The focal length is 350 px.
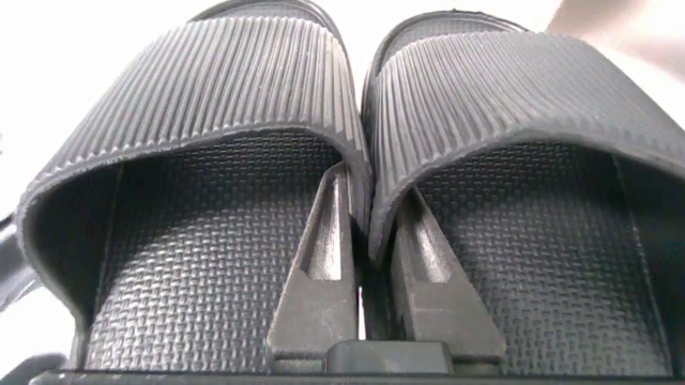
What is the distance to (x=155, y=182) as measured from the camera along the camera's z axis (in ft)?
0.376

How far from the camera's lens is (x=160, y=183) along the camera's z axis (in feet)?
0.382

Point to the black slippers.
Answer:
(203, 127)

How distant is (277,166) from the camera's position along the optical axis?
0.133 metres
